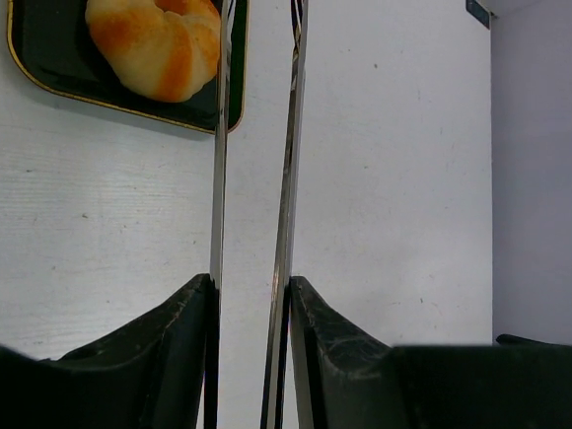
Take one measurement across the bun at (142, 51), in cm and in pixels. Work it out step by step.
True size: about 8.9 cm
Endpoints: (101, 51), (219, 51)
Size in pixels = 219 - 101 = 118 px
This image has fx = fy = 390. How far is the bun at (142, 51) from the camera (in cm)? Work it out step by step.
Depth = focal length * true size / size in pixels = 390 * 8.9 / 118 = 29.4 cm
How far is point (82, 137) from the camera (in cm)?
28.8
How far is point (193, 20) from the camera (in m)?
0.299
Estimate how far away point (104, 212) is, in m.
0.298
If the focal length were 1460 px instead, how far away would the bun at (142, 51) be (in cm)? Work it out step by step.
Depth = focal length * true size / size in pixels = 1460 * 8.9 / 118 = 110.1 cm
